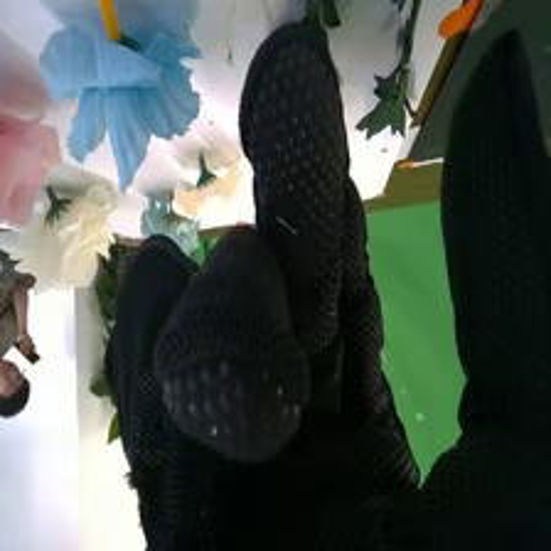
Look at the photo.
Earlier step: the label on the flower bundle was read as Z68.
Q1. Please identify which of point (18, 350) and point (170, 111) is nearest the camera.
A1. Point (170, 111)

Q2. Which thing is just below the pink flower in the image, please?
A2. A cream-white flower

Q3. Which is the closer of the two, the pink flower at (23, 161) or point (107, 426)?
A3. The pink flower at (23, 161)

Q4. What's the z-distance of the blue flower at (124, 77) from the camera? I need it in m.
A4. 0.08 m

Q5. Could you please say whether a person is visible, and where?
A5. Yes, upside down at the left edge

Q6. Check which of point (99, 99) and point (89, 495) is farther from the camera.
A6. Point (89, 495)

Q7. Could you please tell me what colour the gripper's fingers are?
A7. The gripper's fingers are black.

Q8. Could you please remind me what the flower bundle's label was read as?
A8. Z68

